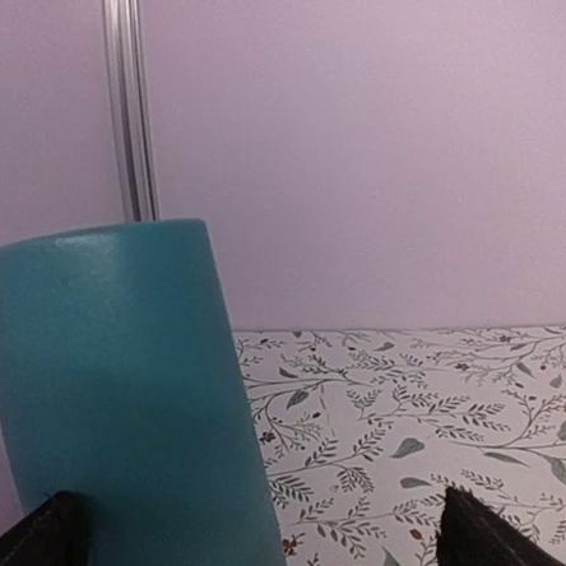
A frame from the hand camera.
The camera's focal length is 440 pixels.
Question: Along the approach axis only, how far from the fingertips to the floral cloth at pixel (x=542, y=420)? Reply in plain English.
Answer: To be level with the floral cloth at pixel (x=542, y=420), the gripper must still advance 7.4 in.

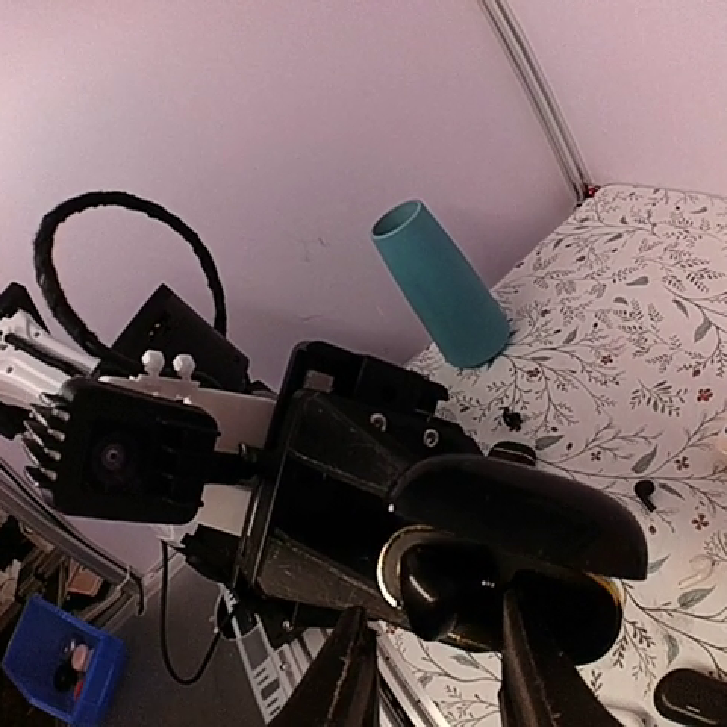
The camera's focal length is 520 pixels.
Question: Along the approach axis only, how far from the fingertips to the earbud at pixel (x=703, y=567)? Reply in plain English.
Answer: To be level with the earbud at pixel (x=703, y=567), the gripper must still advance 7.1 in.

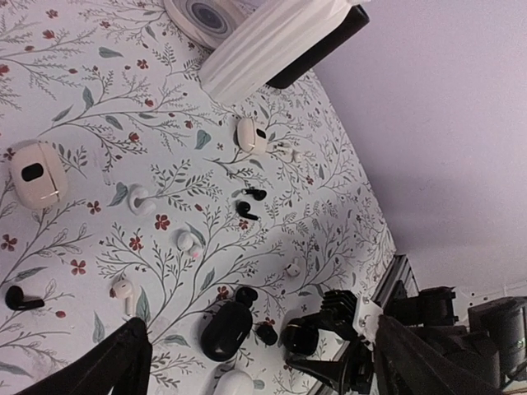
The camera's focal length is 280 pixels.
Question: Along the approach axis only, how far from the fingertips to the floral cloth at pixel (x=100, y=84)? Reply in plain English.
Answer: To be level with the floral cloth at pixel (x=100, y=84), the gripper must still advance 8.5 in.

